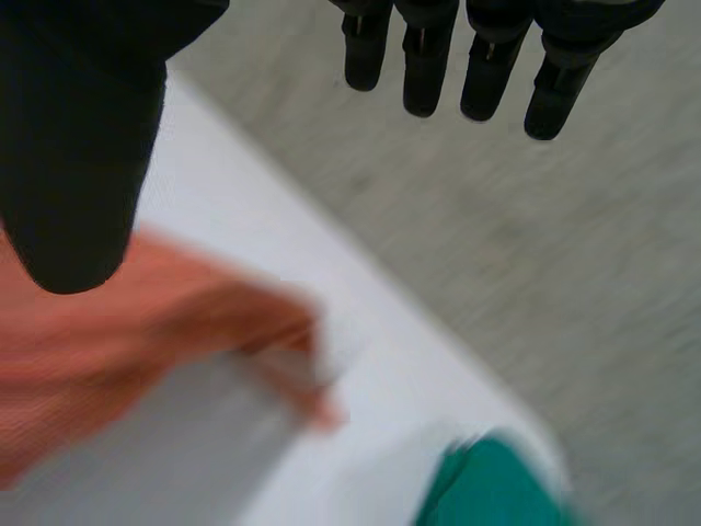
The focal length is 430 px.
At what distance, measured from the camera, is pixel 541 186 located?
52.0 cm

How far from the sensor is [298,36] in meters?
0.576

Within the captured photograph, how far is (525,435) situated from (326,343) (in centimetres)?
31.2

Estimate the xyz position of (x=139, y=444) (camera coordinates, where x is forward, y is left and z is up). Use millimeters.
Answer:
(228, 110, -99)

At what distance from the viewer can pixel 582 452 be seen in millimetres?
577

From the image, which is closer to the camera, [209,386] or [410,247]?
[209,386]

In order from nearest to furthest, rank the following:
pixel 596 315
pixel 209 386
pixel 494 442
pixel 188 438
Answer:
pixel 188 438, pixel 209 386, pixel 494 442, pixel 596 315

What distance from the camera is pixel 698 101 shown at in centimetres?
45.1

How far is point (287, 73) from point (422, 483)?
1.716 ft

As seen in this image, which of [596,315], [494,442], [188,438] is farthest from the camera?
[596,315]

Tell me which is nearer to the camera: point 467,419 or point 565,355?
point 467,419

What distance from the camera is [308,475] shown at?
0.274 metres

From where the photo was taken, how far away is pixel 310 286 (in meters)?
0.460

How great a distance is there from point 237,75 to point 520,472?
60.0 centimetres

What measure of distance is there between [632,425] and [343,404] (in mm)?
432

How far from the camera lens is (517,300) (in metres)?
0.561

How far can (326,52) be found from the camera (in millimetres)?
569

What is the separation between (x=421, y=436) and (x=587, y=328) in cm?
29.5

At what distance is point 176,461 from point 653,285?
0.535 meters

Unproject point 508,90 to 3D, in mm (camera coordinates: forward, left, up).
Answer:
(508, -192, 200)

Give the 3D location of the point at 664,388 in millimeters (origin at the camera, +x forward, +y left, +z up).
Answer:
(526, -391, -159)

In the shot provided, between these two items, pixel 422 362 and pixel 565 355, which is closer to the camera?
pixel 422 362

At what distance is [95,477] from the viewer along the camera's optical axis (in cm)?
20.6
